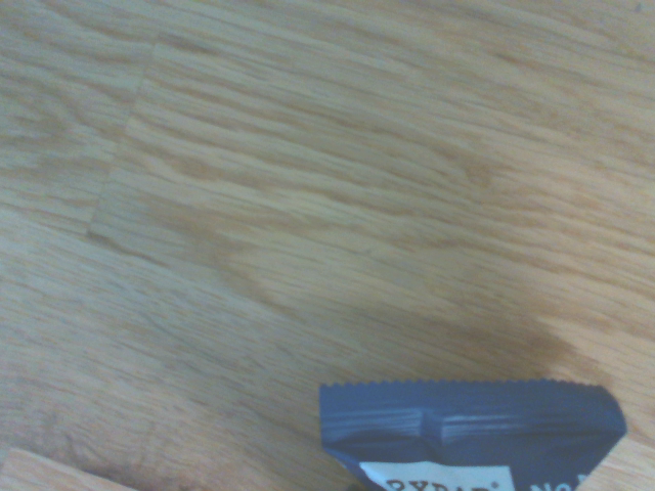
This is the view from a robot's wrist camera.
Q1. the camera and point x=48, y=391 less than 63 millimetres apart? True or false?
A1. False.

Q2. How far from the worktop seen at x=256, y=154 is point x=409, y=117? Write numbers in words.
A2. Thirty-six millimetres.

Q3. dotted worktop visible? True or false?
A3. False.

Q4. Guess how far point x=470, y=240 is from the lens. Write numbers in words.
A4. One hundred forty-three millimetres.

